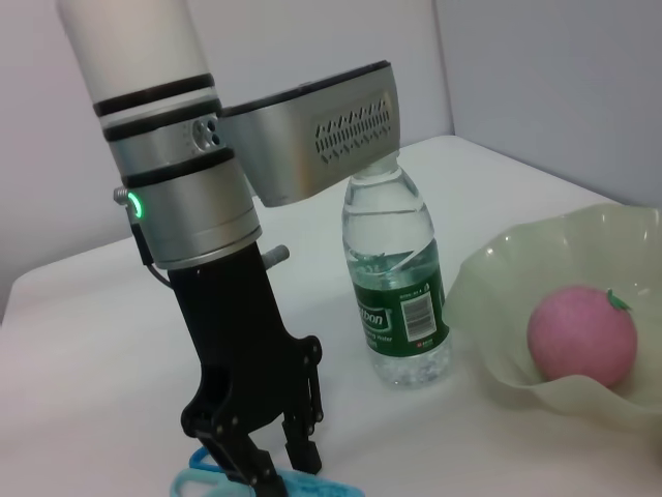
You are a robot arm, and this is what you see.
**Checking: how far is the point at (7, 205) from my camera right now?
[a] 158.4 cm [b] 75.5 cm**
b

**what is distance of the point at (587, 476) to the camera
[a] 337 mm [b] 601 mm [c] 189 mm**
a

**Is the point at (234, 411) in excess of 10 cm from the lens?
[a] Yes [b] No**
a

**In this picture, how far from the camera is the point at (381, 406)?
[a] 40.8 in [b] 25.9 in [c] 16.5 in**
c

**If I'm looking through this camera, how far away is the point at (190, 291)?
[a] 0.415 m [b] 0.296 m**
b

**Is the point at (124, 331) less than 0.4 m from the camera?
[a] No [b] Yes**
a

